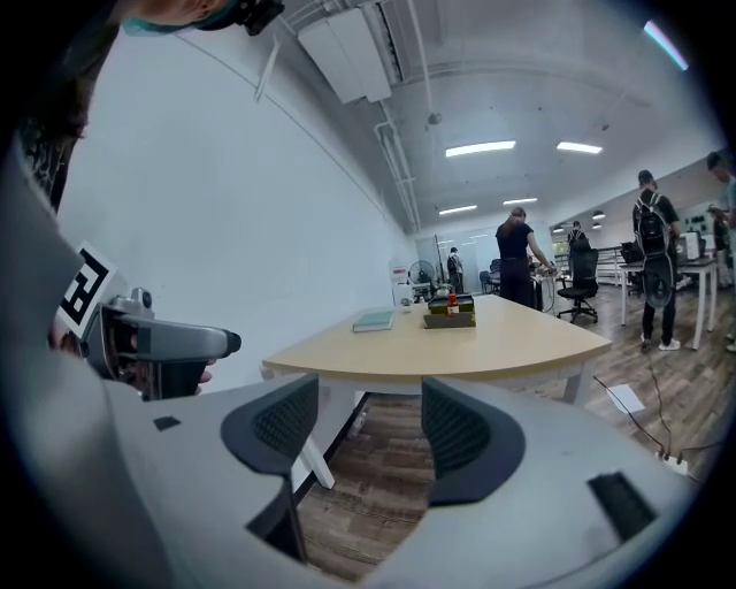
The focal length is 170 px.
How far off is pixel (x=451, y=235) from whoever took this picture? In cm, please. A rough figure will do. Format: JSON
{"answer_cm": 539}

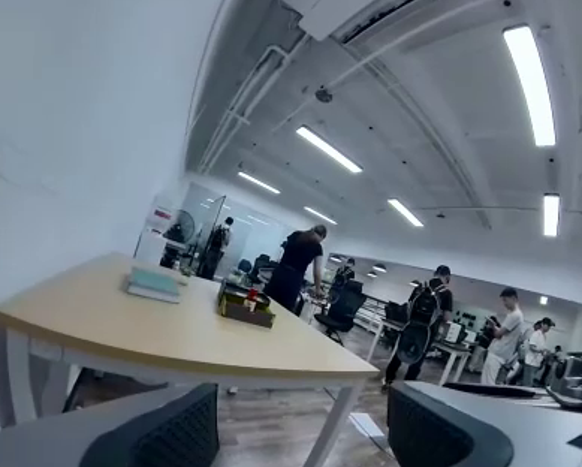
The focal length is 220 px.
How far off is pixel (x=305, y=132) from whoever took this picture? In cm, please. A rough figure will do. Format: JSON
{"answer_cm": 316}

